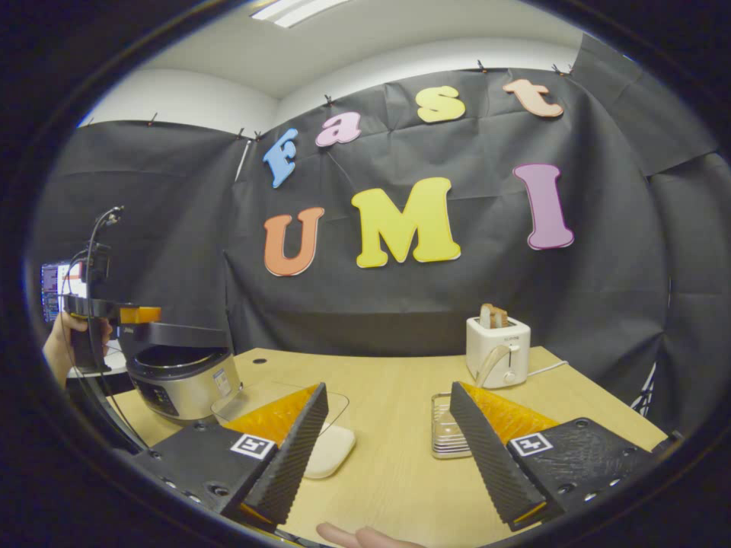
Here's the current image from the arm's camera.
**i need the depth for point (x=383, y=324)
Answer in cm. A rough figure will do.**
approx. 81 centimetres

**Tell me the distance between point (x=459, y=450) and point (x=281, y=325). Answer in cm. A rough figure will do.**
approx. 92 centimetres

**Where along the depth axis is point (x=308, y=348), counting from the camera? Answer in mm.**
approx. 960 millimetres

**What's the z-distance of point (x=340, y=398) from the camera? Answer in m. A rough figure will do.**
approx. 0.50 metres

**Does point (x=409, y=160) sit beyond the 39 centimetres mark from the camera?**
yes

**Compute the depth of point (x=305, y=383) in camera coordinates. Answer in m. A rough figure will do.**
approx. 0.61 metres

